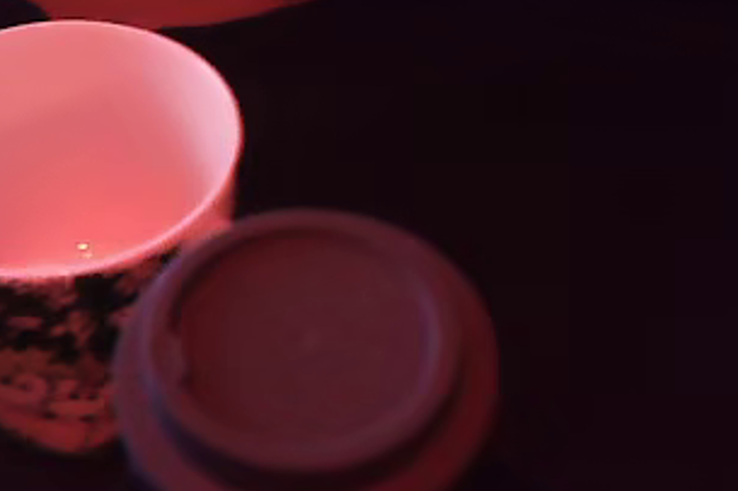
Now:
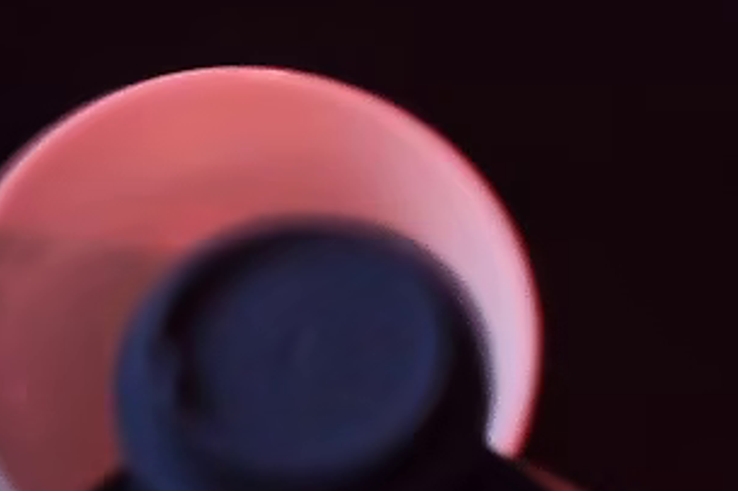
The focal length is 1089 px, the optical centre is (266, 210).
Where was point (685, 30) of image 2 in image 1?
[425, 65]
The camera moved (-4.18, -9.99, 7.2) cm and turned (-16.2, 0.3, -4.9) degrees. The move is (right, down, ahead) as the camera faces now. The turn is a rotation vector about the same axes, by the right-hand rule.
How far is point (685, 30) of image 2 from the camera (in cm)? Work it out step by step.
Match in image 1: (425, 65)
Lens distortion: small
Corrected for the turn = (425, 65) rotated by (16.2, -0.3, 4.9) degrees = (458, -254)
Disparity in y = -254 - 30 = -284 px
Pixels from centre = -254 - 210 = -464 px
Depth = (focal length × move down - pixels from centre × move ahead) / disparity = (1089 × (-9.99) - (-464) × 7.2) / (-284) = (-10879.11 - (-3340.8)) / (-284) = -7538.31 / (-284) = 26.5 cm
